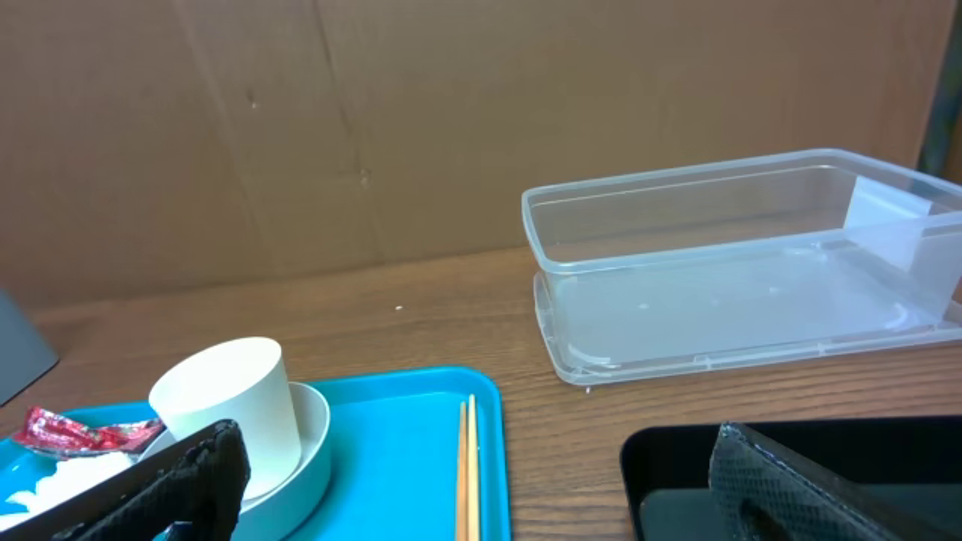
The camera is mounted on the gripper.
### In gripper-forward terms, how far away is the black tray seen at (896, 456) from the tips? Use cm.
Roughly 12.1 centimetres.

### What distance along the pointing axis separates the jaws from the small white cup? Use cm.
Roughly 17.6 centimetres.

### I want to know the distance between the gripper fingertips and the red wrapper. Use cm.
Roughly 43.1 centimetres.

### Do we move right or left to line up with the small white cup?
Left.

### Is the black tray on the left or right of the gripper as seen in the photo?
Right.

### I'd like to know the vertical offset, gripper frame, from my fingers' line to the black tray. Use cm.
Down by 12.5 centimetres.

